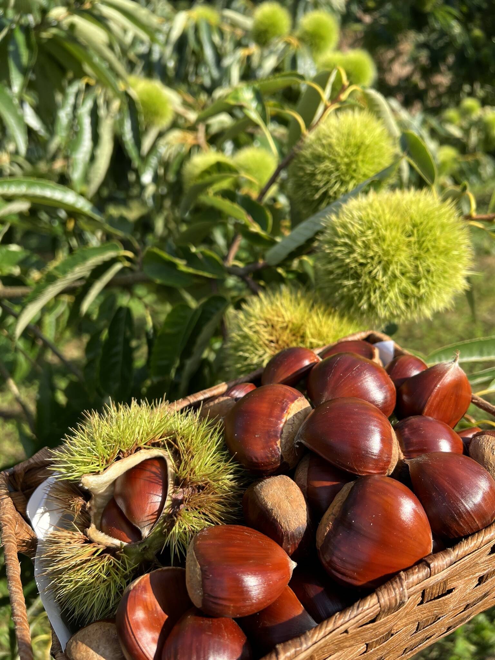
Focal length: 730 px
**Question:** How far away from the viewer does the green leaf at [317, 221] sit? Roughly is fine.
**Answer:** That's 0.40 metres.

